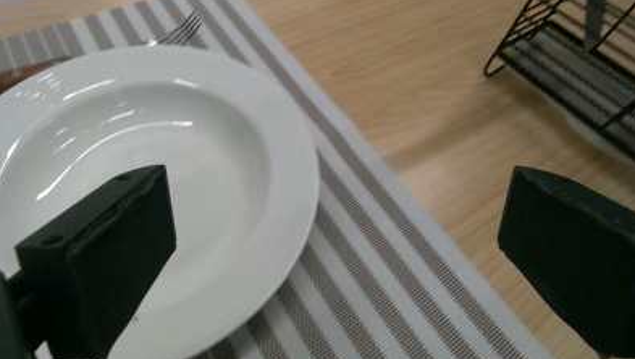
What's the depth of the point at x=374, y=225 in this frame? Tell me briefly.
Around 23.5cm.
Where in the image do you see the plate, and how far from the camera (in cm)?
x=239, y=136, 23.9cm
